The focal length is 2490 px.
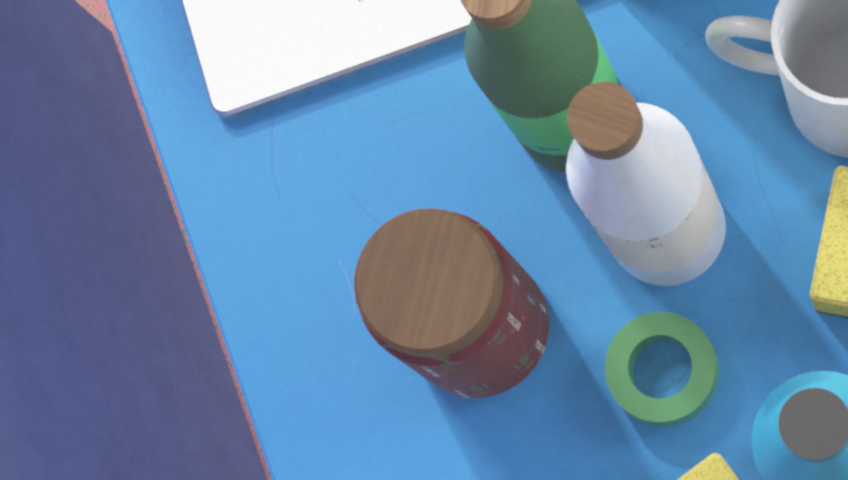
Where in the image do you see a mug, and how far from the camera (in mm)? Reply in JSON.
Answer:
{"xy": [806, 55], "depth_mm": 1268}

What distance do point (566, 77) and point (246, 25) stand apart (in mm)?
246

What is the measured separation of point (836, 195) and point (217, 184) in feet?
1.082

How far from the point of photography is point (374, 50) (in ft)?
4.295

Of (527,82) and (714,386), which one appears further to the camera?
(714,386)

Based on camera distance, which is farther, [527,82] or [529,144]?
[529,144]

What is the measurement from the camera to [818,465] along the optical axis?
1057 mm

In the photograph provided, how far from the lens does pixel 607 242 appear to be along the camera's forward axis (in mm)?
1192

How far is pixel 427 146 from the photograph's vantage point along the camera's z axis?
130.5 cm

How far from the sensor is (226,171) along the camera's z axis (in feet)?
4.350

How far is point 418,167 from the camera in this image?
1.304 m

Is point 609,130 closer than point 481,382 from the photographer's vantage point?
Yes

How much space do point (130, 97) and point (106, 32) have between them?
5.9cm

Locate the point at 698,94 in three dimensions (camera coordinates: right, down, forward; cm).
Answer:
(14.1, -7.5, 128.0)

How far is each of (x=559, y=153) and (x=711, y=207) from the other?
89mm

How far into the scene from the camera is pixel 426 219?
115.7 cm

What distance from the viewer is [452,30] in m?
1.302

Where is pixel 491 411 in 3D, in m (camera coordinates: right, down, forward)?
(0.034, 0.087, 1.270)
